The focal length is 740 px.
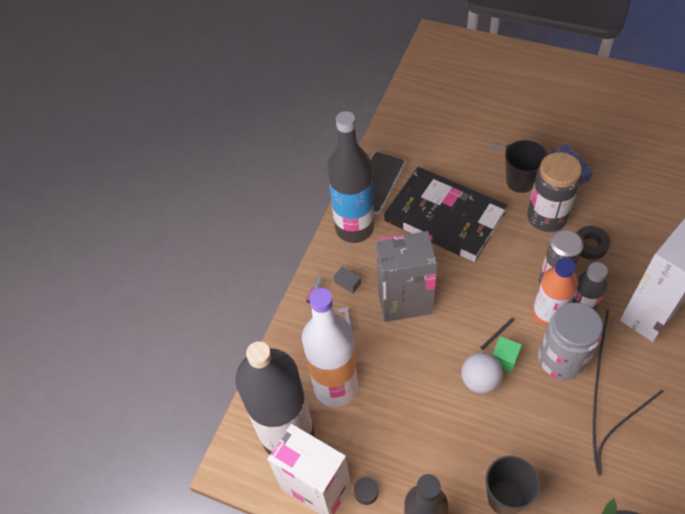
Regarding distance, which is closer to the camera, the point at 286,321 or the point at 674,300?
the point at 674,300

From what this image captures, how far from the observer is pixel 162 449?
192.4 centimetres

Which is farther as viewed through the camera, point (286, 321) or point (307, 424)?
point (286, 321)

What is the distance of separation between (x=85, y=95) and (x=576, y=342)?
2.10 meters

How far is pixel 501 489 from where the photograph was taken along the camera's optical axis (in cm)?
114.8

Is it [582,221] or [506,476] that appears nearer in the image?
[506,476]

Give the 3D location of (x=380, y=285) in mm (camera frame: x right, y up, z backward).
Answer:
(65, -49, -1275)

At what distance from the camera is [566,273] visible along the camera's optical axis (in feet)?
3.86

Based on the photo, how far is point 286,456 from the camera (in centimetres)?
104.0

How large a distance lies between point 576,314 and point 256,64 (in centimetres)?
184.0

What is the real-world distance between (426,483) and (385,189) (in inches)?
26.89

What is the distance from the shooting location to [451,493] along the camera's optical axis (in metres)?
1.15

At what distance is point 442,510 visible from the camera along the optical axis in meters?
0.99

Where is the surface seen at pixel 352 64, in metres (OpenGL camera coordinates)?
(0.036, 0.689, -2.655)

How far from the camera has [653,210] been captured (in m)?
1.42

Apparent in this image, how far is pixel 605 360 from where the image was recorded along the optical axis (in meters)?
1.26

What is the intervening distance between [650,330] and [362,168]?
0.56 meters
